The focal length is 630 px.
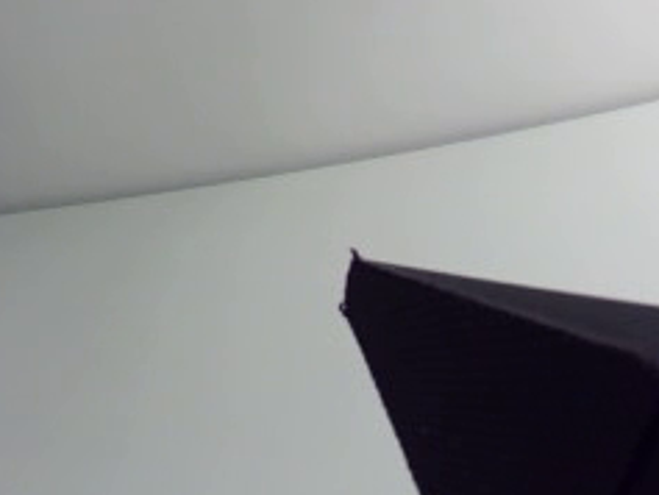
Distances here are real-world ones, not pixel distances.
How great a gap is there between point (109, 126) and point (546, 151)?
0.547 metres

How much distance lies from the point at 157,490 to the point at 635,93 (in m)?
0.842

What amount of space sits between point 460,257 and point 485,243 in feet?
0.117

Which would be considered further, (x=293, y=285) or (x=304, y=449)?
(x=293, y=285)

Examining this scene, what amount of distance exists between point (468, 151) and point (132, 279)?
44.3 cm

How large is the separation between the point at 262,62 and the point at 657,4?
604 millimetres

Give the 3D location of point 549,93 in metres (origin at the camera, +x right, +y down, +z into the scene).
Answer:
(0.315, -0.194, 0.831)

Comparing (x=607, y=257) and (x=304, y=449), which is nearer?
(x=304, y=449)

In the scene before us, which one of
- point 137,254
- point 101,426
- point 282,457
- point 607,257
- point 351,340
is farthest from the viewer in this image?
point 137,254

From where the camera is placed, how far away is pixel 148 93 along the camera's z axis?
73.9 centimetres

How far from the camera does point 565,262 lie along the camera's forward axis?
496 millimetres

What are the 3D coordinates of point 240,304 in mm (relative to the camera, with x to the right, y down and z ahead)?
(-70, 46, 506)

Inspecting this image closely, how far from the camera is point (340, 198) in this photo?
0.693 m

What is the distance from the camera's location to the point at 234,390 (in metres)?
0.404

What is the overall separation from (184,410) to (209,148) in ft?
1.516

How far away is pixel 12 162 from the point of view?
0.745 meters

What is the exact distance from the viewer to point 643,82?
85.2 centimetres

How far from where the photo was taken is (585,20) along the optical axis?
79.9cm

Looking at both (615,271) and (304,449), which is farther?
(615,271)

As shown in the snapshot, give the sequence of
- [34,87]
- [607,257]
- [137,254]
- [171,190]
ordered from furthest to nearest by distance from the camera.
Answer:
1. [171,190]
2. [34,87]
3. [137,254]
4. [607,257]

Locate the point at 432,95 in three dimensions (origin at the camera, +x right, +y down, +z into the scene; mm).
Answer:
(139, -189, 803)

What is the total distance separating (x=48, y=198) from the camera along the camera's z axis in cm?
77.4

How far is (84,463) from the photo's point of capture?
0.341m
